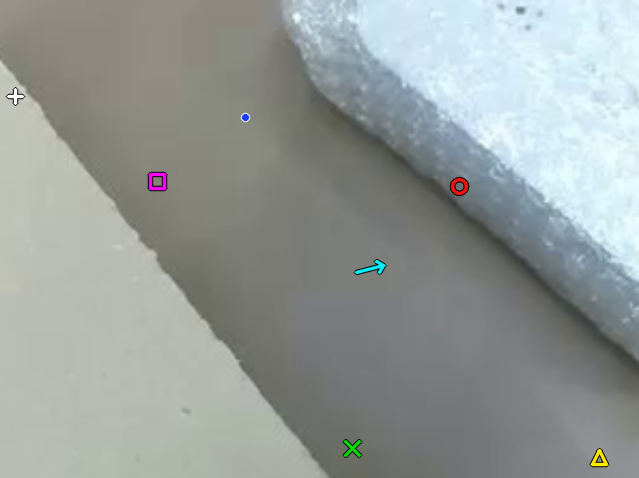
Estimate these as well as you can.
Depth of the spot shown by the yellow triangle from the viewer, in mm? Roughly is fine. around 231 mm
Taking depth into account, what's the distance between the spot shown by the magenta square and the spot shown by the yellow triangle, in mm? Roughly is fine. around 156 mm
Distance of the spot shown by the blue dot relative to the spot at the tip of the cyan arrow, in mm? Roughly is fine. around 64 mm
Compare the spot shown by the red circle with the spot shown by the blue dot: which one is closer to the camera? the spot shown by the red circle
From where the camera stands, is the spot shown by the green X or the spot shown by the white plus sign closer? the spot shown by the white plus sign
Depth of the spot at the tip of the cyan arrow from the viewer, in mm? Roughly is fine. around 251 mm
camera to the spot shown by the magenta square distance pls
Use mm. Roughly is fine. around 265 mm
